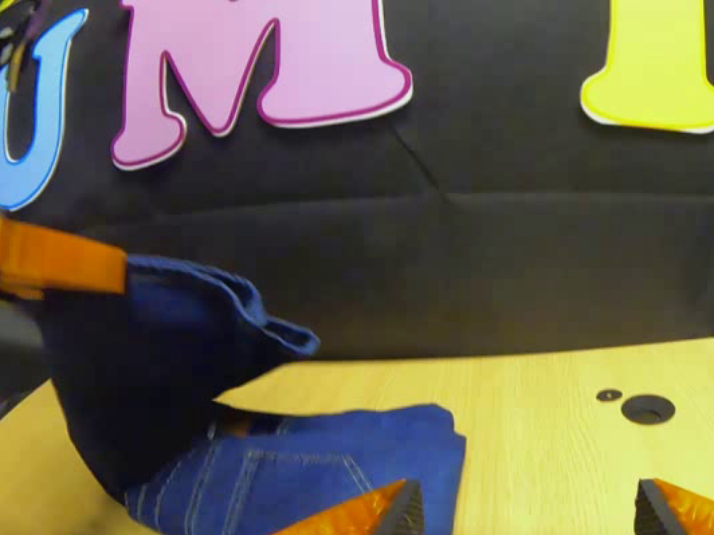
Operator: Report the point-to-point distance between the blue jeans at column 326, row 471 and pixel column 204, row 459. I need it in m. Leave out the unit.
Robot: 0.137
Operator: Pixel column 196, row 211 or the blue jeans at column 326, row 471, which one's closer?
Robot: blue jeans at column 326, row 471
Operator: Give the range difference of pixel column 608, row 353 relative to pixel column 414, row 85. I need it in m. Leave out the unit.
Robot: 0.067
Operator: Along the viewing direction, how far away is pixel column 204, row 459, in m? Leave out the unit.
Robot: 0.375
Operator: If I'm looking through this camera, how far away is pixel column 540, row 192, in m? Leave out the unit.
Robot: 0.391
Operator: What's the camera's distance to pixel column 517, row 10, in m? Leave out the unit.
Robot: 0.321
